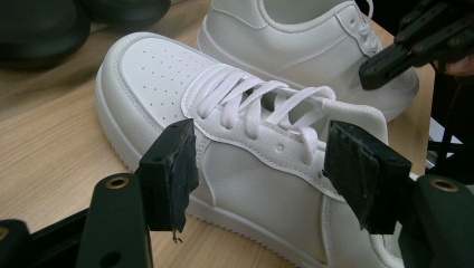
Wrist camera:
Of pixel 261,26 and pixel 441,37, pixel 441,37 is higher.
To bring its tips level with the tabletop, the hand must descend 0.098m.
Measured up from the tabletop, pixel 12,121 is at 0.000m.
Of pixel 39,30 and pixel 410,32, pixel 410,32 is higher.
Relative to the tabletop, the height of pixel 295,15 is 0.078m.
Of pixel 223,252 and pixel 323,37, pixel 323,37 is higher.
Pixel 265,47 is 0.057m above the tabletop.
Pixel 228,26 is 0.053m above the tabletop.
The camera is 0.186m above the tabletop.
